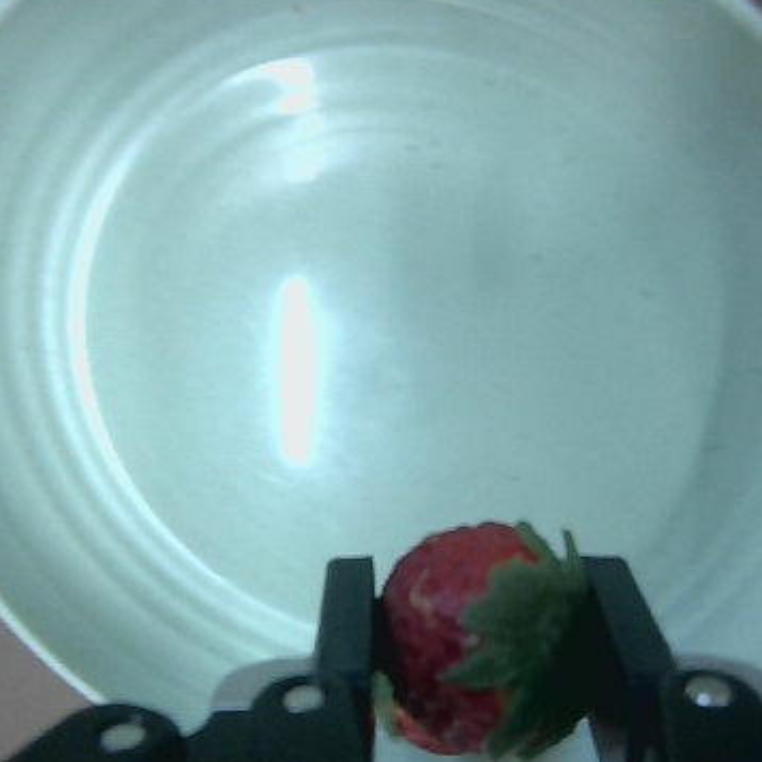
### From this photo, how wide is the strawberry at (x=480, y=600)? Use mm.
about 25 millimetres

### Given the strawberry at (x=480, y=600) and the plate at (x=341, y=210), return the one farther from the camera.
the plate

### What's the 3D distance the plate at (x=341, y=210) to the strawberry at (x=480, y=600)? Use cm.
about 9.5 centimetres

